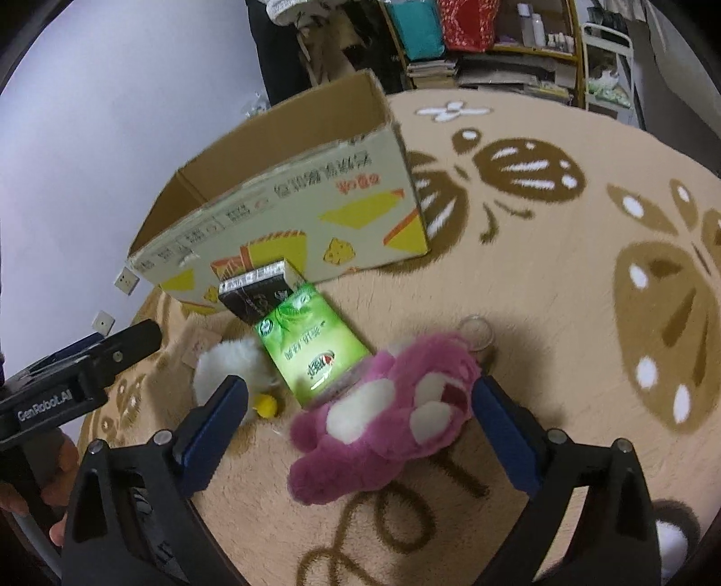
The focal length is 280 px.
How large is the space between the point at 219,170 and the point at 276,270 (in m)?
0.175

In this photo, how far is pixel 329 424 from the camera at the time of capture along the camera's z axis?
0.132 metres

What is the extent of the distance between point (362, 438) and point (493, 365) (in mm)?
90

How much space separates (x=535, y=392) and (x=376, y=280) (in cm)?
13.9

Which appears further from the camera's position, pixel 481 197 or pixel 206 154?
pixel 206 154

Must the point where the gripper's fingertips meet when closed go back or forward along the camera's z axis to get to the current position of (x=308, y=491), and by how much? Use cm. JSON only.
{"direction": "back", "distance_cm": 2.2}

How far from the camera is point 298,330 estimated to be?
176 millimetres

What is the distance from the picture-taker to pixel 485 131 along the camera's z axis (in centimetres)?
26.3

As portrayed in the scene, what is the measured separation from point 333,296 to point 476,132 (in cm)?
25.6

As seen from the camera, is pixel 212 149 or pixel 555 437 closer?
pixel 555 437

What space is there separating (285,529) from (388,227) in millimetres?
217

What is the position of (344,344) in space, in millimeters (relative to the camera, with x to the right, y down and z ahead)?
(-9, 26, 163)

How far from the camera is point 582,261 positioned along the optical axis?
157 mm

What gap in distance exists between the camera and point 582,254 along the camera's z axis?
15.9cm

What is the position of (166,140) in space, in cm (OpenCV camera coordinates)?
(-74.2, -60.8, 74.2)

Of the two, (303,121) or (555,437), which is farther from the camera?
(303,121)

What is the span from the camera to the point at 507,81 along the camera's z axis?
0.664 m

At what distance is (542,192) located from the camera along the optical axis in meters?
0.197

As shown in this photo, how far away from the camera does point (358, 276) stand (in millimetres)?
221

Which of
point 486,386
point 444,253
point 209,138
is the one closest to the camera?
point 486,386

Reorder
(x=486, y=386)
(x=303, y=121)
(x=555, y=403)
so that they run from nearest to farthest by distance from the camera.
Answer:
(x=486, y=386)
(x=555, y=403)
(x=303, y=121)

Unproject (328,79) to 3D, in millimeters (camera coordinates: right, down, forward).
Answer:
(-124, -867, 840)

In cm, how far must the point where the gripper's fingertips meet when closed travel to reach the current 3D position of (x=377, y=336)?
6.1

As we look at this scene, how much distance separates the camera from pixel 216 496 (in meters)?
0.155

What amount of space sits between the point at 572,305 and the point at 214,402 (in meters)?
0.207

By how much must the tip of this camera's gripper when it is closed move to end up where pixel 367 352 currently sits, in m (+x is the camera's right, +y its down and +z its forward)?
(0.004, -0.005, 0.033)

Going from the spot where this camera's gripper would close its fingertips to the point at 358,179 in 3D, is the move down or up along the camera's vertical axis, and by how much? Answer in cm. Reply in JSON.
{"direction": "up", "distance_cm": 10.3}
